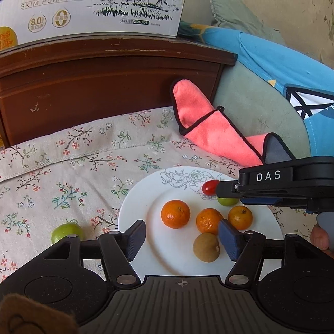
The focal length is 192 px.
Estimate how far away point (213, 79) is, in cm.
40.1
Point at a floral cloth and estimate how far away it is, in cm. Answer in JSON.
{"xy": [54, 159], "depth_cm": 25.1}
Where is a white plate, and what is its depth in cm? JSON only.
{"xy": [137, 205], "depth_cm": 22.2}
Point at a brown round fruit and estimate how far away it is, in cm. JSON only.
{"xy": [206, 247], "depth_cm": 18.6}
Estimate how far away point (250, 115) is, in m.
0.393
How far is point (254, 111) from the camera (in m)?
0.381
